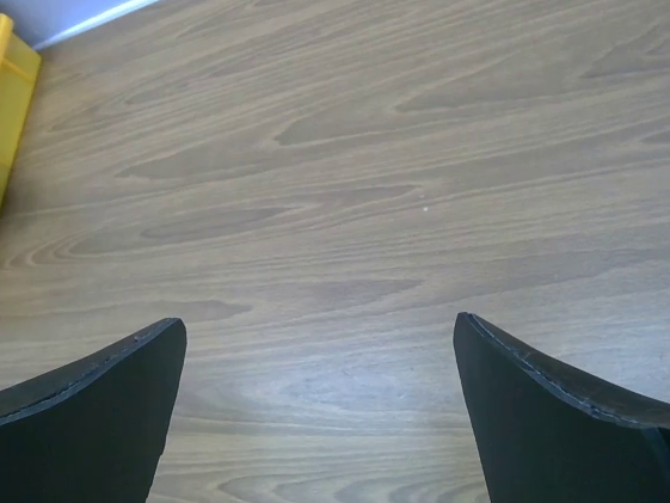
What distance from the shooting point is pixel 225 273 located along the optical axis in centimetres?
38.7

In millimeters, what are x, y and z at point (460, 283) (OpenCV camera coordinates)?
(82, 21, 309)

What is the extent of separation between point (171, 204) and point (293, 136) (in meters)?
0.132

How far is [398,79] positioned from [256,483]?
0.322m

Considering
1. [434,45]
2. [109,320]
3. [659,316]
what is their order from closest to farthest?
[659,316]
[434,45]
[109,320]

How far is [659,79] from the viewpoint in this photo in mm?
303

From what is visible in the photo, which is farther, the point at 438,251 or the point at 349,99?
the point at 349,99

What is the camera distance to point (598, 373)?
0.261 metres

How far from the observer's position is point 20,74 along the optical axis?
1.916 ft

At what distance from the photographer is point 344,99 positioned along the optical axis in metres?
0.399

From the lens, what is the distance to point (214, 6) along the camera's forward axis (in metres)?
0.514

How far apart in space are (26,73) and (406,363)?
598 mm

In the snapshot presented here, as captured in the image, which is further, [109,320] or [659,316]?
[109,320]

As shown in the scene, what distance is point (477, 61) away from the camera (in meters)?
0.361

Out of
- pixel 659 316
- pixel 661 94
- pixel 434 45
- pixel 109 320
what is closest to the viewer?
pixel 659 316

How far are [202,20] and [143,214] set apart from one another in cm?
22.6

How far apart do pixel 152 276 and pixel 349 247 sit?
0.616ft

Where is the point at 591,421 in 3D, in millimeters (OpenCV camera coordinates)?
(39, 26, 70)

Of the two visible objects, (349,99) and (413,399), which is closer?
(413,399)

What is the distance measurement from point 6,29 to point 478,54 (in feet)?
1.830

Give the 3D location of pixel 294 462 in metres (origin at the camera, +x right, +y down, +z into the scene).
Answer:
(-0.027, 0.142, 0.311)

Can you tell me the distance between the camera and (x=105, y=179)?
19.24 inches

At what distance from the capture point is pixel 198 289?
39.2 centimetres
